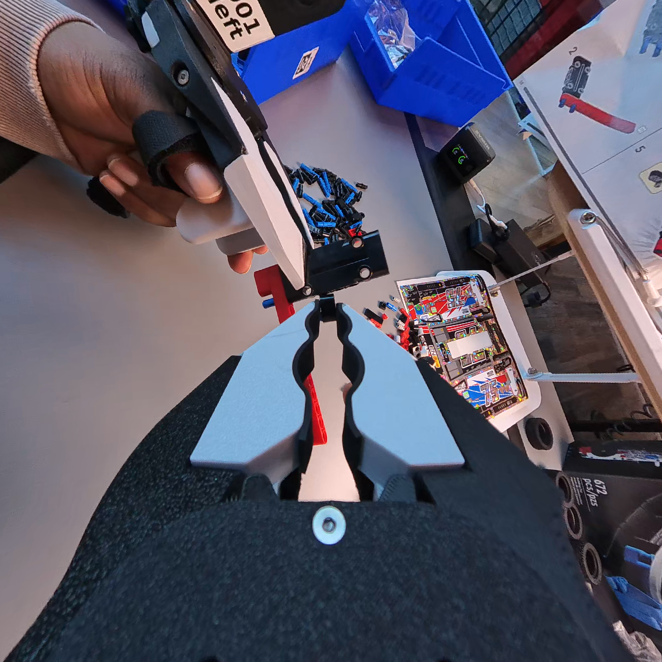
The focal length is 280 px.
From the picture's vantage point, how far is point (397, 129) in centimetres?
46.0

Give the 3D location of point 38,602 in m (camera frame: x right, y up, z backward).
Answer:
(-0.145, -0.135, -0.138)

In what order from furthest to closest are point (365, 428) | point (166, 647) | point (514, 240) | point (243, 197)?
point (514, 240), point (243, 197), point (365, 428), point (166, 647)

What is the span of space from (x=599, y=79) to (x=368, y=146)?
0.813 feet

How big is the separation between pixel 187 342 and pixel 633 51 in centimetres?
43.1

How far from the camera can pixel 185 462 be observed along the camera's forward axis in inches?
2.50

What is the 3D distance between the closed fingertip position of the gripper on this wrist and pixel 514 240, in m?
0.439

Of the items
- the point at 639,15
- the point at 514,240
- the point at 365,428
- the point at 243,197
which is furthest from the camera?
the point at 514,240

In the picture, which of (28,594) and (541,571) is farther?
(28,594)

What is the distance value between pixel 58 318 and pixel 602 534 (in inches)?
24.12

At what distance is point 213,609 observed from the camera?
4.0 centimetres

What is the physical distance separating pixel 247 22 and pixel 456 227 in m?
0.399

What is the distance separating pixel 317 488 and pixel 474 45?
2.668 feet

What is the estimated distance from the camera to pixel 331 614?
0.131 ft

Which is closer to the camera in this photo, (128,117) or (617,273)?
(128,117)

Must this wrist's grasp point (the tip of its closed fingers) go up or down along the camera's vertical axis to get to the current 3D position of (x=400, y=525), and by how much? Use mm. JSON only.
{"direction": "down", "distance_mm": 49}

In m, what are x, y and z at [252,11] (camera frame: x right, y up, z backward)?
(-0.044, 0.179, -0.155)

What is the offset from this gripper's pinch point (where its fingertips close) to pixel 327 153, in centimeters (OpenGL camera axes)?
(-0.5, 21.2, -20.0)

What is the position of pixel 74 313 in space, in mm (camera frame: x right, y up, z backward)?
(-165, 11, -179)

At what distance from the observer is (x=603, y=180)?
244mm

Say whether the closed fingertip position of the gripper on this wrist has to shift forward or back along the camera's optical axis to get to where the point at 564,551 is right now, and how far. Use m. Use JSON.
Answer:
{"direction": "back", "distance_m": 0.103}

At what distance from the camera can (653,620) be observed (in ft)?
1.017

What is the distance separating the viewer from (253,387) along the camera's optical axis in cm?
8.3

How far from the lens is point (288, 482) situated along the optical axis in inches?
8.37

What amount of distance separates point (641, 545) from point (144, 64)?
24.60 inches

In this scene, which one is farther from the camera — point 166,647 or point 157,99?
point 157,99

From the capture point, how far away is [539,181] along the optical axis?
3.110 metres
